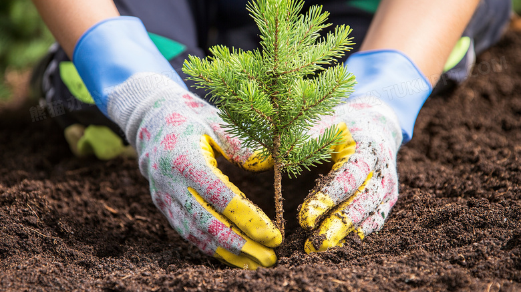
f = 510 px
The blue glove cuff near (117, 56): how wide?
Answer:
94 mm
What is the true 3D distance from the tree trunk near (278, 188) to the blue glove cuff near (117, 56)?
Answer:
201 mm
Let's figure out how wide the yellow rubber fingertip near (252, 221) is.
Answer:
22 mm
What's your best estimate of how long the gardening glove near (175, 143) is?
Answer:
255 mm
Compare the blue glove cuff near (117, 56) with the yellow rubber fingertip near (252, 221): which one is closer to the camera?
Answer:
the yellow rubber fingertip
